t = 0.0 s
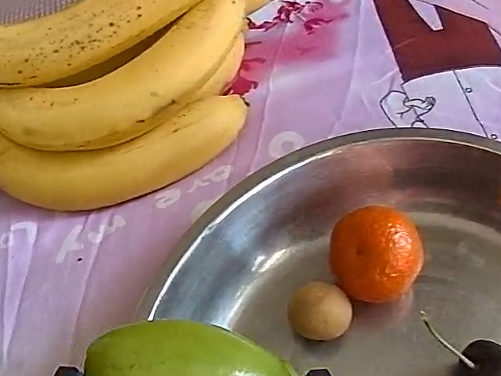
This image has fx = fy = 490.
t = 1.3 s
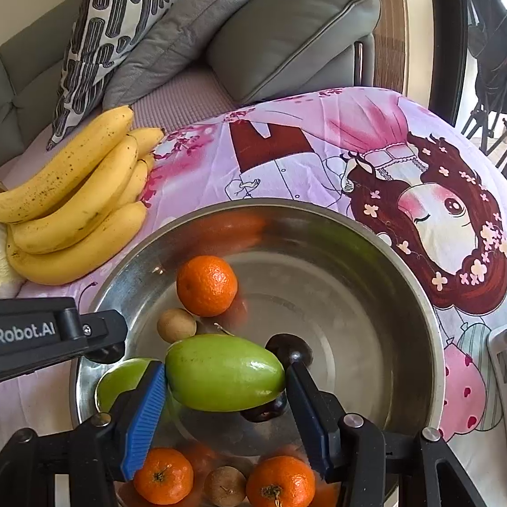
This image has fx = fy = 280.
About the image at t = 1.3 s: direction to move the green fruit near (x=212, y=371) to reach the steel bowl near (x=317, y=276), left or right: right
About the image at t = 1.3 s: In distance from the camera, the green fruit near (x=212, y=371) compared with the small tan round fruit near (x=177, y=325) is closer.
